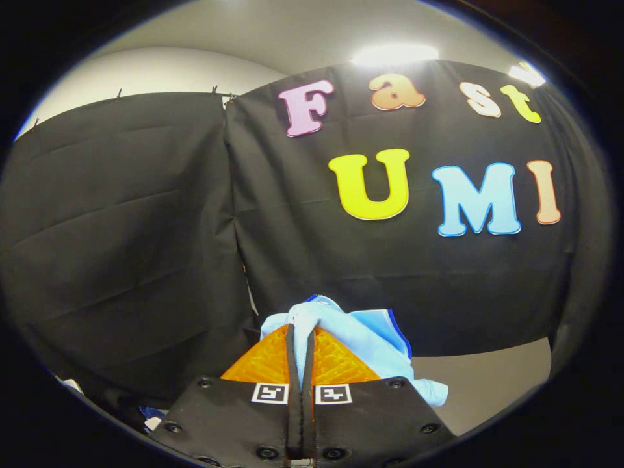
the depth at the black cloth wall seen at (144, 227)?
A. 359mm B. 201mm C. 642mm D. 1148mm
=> C.
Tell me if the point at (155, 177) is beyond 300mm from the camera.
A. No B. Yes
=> B.
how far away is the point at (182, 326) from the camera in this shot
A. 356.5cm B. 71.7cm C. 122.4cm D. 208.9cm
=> B.
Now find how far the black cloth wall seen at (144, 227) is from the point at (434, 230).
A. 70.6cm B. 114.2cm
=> B.
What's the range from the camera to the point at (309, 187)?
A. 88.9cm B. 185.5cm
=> A.
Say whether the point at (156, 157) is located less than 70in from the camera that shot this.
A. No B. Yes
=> B.
